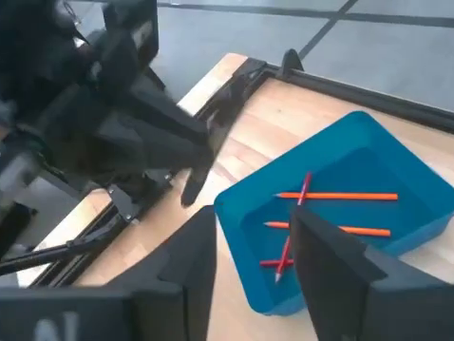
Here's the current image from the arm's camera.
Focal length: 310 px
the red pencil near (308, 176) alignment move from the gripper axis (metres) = 0.113 right, 0.122 down
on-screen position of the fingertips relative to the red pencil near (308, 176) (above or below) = below
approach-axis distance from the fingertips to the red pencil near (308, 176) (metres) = 0.353
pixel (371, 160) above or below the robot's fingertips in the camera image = above
